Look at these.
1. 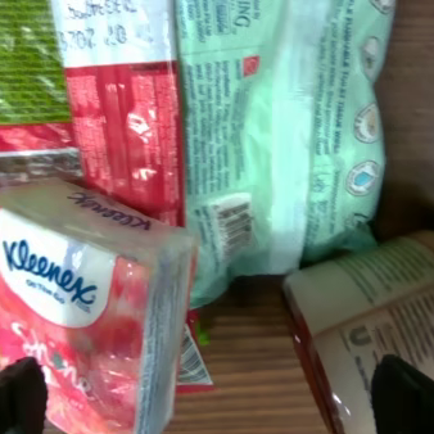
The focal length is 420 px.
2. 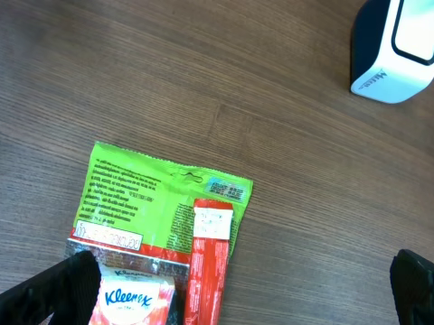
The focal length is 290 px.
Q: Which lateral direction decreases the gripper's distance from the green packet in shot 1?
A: right
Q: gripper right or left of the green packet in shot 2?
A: right
